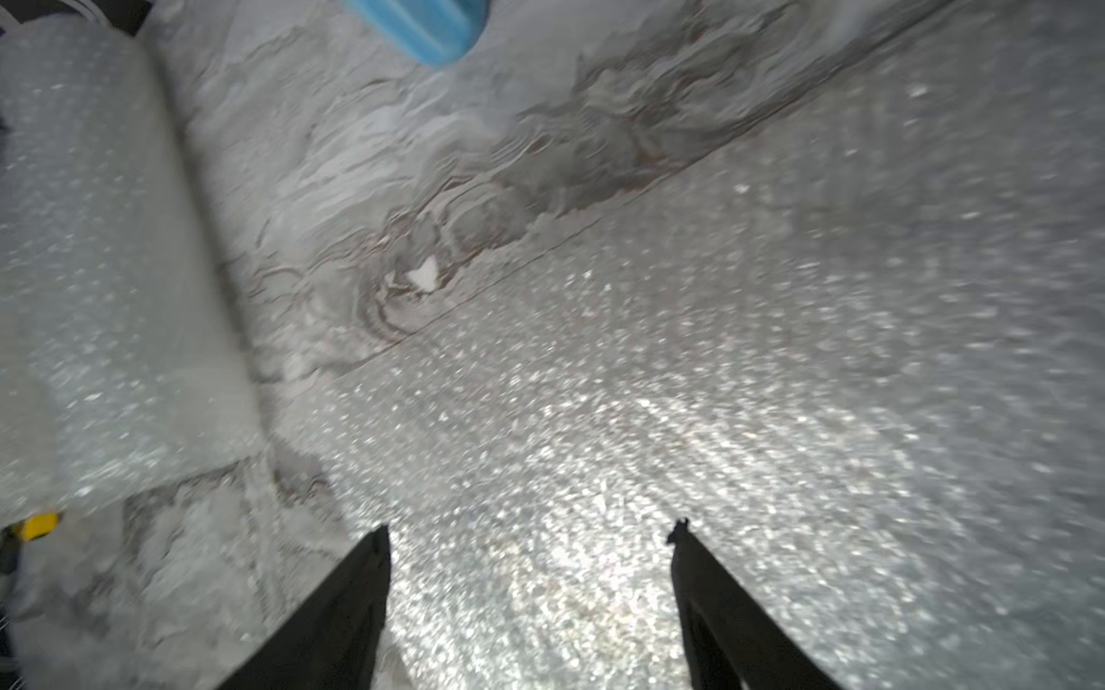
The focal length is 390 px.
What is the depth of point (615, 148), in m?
0.183
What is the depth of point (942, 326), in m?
0.144
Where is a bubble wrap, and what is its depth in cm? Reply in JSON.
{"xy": [128, 408], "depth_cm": 22.5}
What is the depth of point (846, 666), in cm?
16.1
